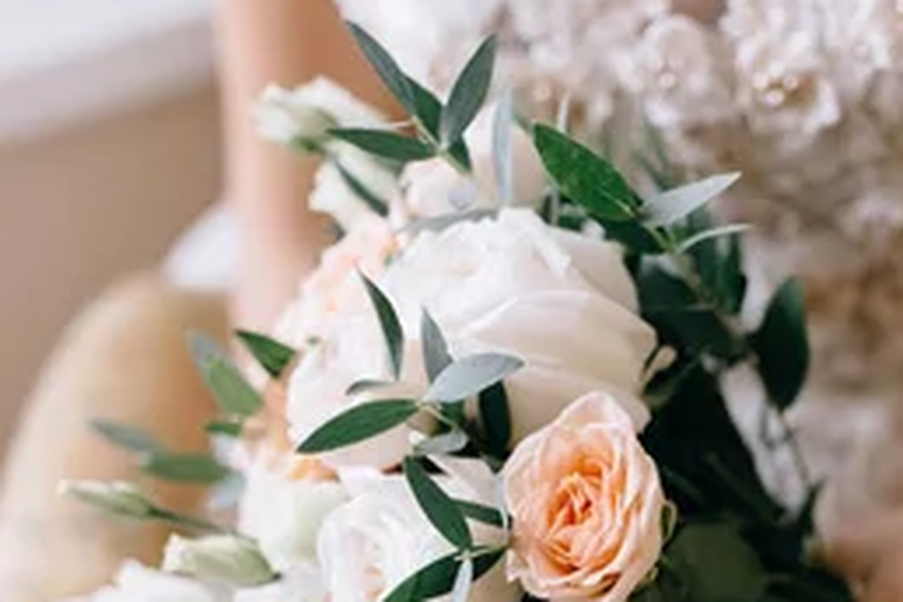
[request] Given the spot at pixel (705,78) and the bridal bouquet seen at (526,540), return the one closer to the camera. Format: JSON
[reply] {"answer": "bridal bouquet seen at (526,540)"}
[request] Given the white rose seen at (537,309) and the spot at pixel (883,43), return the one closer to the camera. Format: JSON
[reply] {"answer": "white rose seen at (537,309)"}
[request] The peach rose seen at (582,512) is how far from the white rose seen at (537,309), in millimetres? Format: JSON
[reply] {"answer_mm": 68}
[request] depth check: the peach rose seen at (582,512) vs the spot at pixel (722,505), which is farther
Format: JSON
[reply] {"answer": "spot at pixel (722,505)"}
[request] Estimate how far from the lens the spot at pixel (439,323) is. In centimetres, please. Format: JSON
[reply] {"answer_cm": 84.2}
